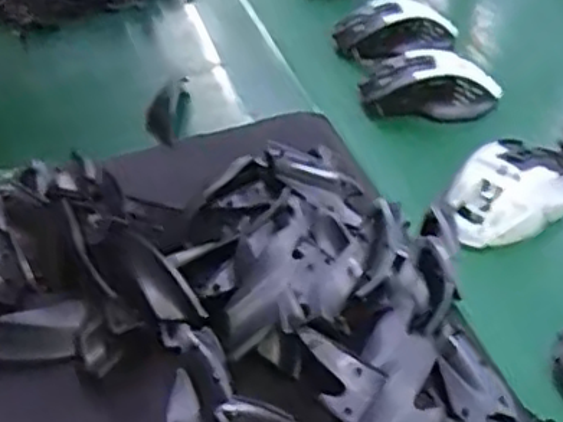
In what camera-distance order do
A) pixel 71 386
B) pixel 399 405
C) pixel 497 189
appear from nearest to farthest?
pixel 399 405 < pixel 71 386 < pixel 497 189

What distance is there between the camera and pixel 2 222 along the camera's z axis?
1.984ft

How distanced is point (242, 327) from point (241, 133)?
261 millimetres

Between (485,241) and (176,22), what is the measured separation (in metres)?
0.457

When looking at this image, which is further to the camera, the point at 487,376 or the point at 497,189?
the point at 497,189

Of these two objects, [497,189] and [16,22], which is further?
[16,22]

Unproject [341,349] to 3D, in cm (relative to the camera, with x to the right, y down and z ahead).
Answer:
(3.2, 7.2, 43.1)

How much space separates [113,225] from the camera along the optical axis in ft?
1.665

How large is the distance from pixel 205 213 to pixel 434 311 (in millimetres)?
188

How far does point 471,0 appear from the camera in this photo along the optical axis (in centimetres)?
136.3

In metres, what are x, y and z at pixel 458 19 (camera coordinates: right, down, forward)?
(0.296, -0.318, 1.401)

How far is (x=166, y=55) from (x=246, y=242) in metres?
0.369

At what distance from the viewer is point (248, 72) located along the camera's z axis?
3.291 ft

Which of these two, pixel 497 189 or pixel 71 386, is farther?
pixel 497 189

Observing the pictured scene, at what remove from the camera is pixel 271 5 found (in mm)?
1149

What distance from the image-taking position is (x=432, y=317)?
454mm

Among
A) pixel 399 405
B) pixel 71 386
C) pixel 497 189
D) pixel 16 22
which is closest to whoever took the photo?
pixel 399 405

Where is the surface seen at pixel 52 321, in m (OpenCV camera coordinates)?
(-0.133, 0.066, 0.504)

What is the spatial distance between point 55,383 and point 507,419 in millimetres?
254

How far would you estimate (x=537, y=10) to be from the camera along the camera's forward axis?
1.275 metres

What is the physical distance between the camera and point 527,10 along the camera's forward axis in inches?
51.33

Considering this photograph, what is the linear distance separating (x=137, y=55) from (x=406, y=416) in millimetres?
548

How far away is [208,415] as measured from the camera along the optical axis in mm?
450
